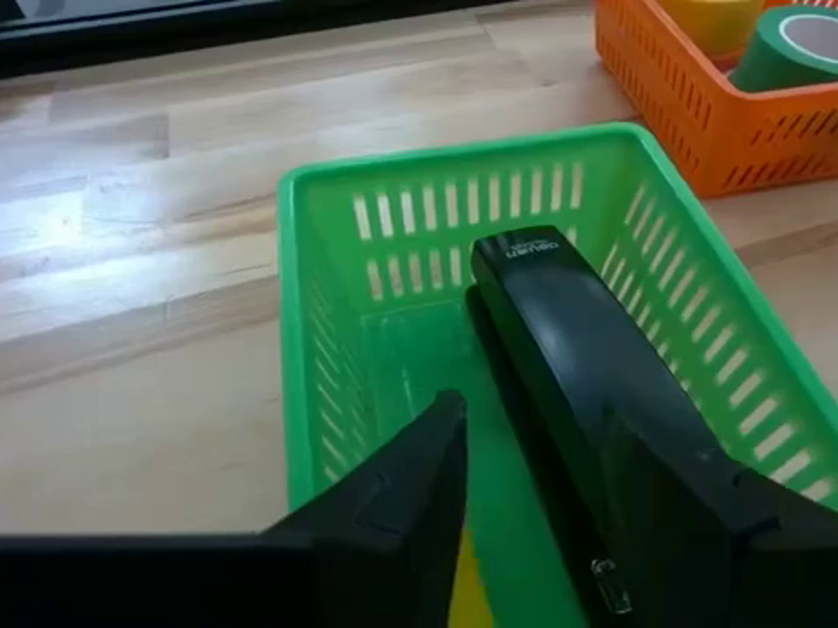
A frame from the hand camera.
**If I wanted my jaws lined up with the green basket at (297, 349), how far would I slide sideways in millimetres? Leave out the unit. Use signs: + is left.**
55

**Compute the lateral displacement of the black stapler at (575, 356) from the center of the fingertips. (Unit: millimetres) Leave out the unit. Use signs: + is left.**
-13

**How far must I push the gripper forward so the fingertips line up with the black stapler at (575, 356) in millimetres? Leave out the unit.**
36

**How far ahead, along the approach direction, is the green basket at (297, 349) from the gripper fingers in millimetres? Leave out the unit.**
28

